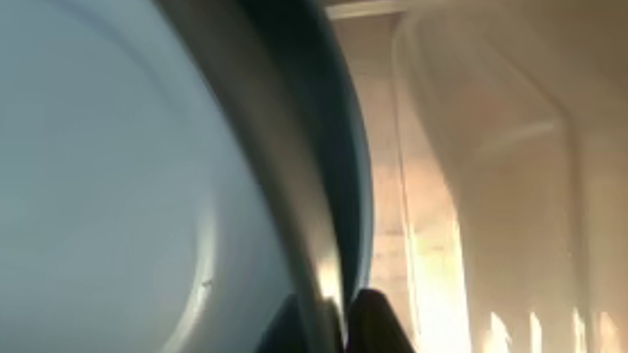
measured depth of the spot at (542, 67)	19.4 centimeters.
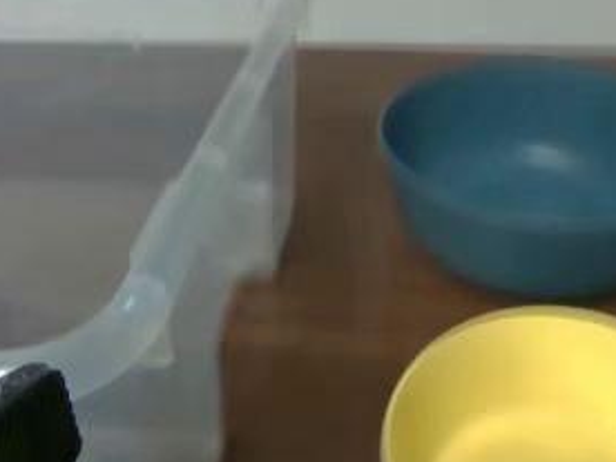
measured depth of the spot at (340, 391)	31.3 centimeters.
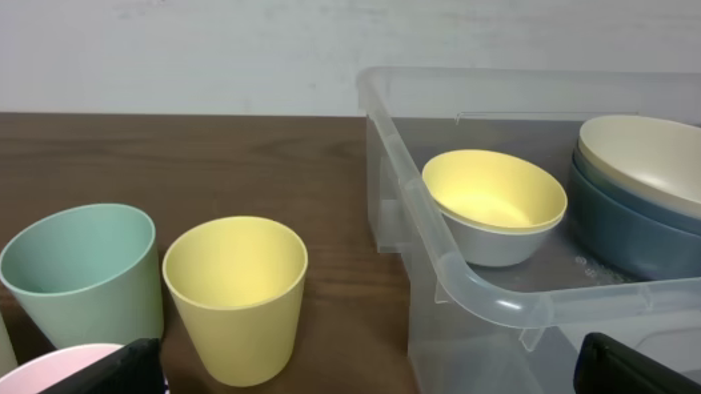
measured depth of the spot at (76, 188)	43.2 centimeters.
